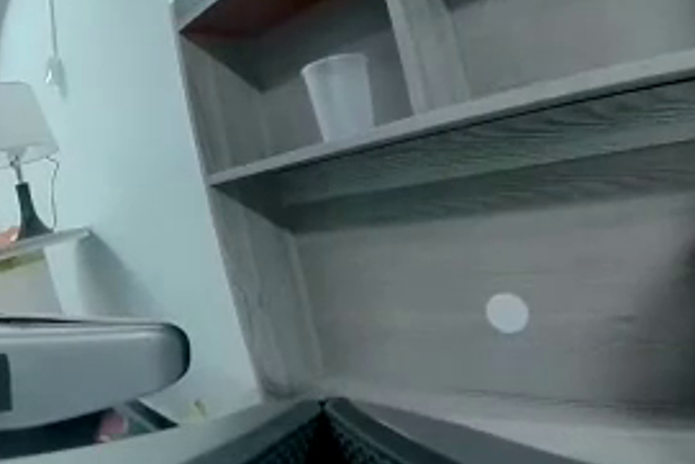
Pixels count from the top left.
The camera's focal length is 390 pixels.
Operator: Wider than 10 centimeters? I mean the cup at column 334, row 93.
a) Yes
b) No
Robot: b)
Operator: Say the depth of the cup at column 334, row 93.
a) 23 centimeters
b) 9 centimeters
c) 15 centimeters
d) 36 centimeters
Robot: d)
